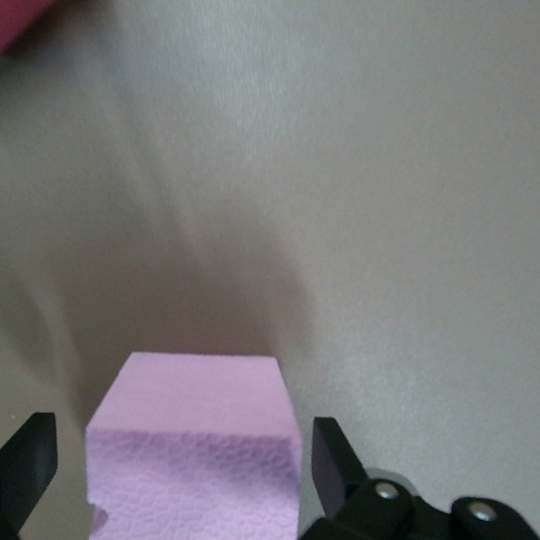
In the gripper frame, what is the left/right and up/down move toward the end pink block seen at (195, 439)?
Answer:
0.6 cm to the right / 2.1 cm up
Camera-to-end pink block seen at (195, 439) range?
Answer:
12.0 cm
